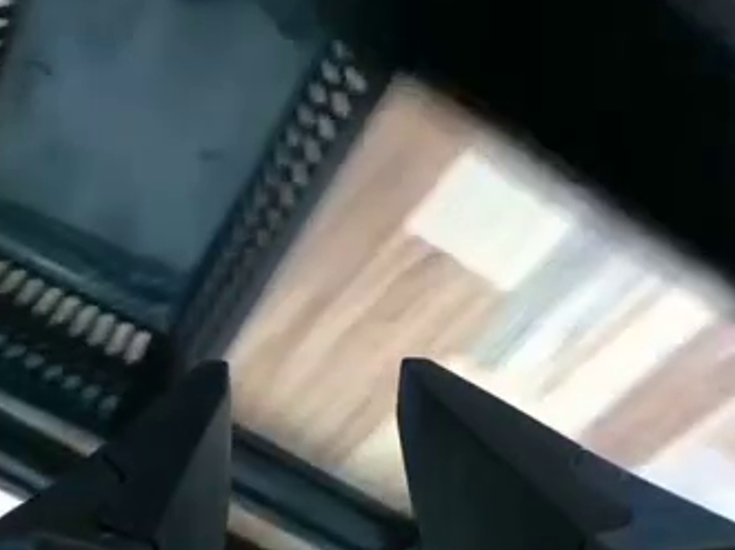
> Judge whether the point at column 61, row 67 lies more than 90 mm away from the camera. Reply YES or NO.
YES.
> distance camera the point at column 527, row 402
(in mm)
That's 275 mm.
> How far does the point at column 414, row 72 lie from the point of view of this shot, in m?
Somewhere near 0.213 m.
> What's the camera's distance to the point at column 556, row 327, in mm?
Estimated at 258 mm.
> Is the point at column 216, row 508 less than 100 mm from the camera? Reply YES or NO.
YES.
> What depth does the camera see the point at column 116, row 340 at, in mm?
Depth: 253 mm.
